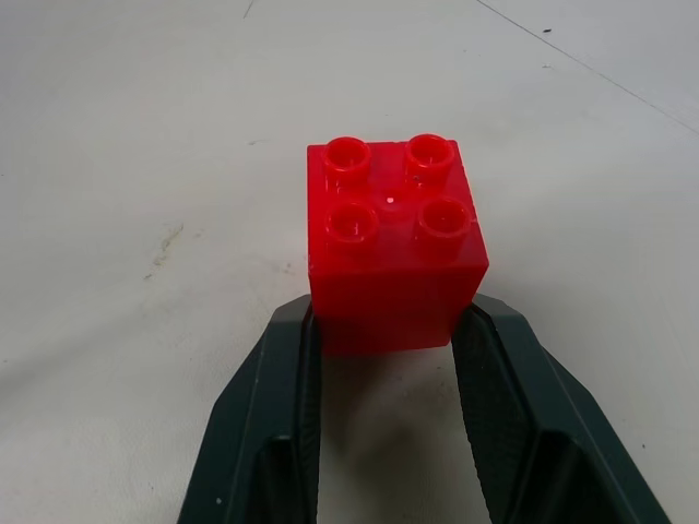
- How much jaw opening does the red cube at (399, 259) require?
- 3.1 centimetres
